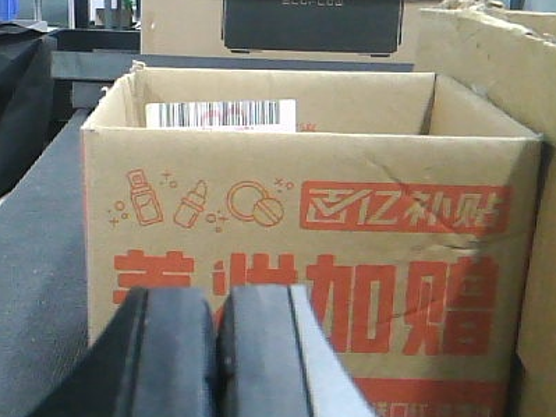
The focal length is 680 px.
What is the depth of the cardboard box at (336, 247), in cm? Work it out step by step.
Physical size: about 20.2 cm
Edge pixels: (86, 224), (524, 265)
Size in pixels = sqrt((524 - 86)^2 + (265 - 224)^2) = 440 px
Depth = focal length * physical size / size in pixels = 680 * 20.2 / 440 = 31.2 cm
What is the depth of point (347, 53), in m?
0.94
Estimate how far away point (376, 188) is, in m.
0.30
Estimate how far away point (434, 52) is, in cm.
46.1
